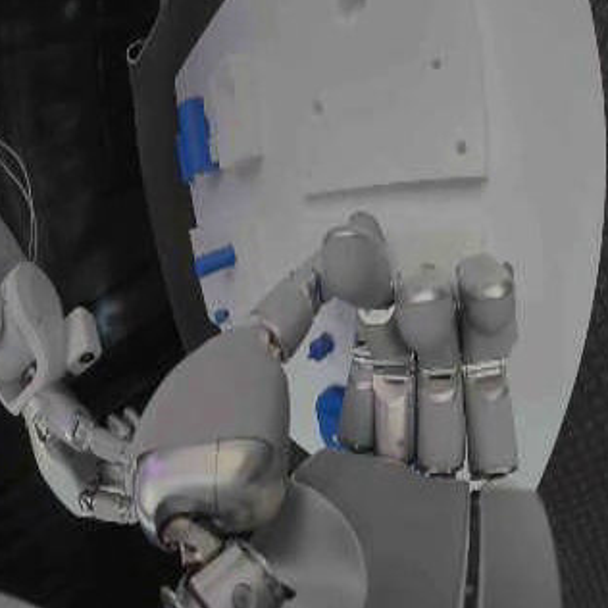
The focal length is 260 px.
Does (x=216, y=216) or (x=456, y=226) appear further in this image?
(x=216, y=216)

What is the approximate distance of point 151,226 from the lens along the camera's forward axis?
587mm

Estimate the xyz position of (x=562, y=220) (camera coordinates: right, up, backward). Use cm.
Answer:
(10.1, 2.7, -6.9)

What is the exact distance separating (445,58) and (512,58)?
1.12 inches

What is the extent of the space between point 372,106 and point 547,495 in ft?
0.675

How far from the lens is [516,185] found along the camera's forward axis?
0.265 feet

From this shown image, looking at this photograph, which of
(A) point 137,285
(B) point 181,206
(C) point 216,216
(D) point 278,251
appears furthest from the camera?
(A) point 137,285

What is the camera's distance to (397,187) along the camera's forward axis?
122 millimetres

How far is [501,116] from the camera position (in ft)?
0.251

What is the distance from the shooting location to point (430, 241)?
0.116 metres

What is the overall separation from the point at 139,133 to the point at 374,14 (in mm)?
607

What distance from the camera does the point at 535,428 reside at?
0.097 m

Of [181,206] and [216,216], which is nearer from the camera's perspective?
[216,216]

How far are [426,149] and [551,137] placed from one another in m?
0.054

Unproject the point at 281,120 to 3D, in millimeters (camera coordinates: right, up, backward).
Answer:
(-17, 101, -165)

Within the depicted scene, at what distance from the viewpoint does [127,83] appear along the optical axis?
0.460m

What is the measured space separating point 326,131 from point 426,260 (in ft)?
0.263

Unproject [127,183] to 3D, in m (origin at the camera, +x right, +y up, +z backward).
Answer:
(-0.426, 0.226, -0.529)

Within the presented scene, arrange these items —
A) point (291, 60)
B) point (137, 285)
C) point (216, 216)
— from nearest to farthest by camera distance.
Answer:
point (291, 60) → point (216, 216) → point (137, 285)

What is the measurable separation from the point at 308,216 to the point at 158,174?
412 mm

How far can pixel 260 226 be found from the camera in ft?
0.711

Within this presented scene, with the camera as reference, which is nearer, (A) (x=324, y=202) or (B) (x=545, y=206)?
(B) (x=545, y=206)

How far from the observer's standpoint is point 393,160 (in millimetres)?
113
